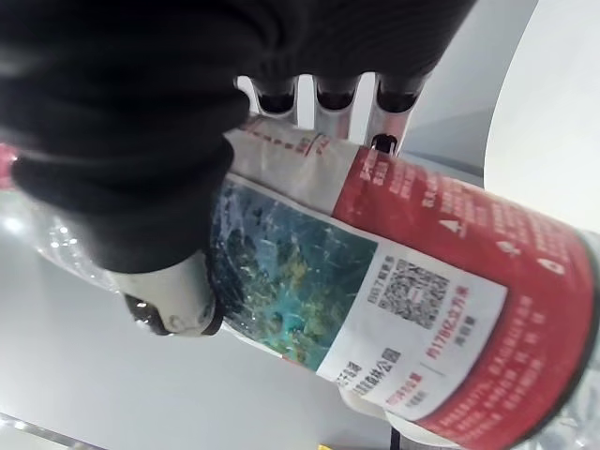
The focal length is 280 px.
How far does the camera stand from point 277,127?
0.09 m

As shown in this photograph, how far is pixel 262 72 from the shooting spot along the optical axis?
6.4 cm

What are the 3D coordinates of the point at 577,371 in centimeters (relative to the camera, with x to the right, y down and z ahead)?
(8.4, 4.0, 8.1)

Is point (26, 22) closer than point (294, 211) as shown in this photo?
Yes

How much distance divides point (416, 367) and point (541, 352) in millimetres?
36

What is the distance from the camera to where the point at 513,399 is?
0.09 m

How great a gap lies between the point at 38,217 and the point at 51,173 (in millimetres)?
44

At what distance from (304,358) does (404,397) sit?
1.31 inches

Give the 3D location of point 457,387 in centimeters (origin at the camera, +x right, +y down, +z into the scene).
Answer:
(5.0, 4.6, 8.5)

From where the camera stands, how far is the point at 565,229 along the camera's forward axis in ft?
0.31

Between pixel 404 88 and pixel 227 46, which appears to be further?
pixel 404 88

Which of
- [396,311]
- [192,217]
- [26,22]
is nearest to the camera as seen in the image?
[26,22]

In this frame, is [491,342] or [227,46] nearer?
[227,46]

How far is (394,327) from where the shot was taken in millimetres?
84

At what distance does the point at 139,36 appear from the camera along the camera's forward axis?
39 millimetres

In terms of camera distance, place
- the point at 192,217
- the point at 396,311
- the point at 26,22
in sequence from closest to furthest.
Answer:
the point at 26,22 < the point at 192,217 < the point at 396,311

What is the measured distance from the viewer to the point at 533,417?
0.07 meters

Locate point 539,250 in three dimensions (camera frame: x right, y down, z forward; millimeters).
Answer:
(75, 5, 86)

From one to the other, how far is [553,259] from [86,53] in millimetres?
121

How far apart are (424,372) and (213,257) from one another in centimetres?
7.0

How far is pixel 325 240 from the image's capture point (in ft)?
0.28

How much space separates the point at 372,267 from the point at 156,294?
60 mm

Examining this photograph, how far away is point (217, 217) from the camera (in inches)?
2.85
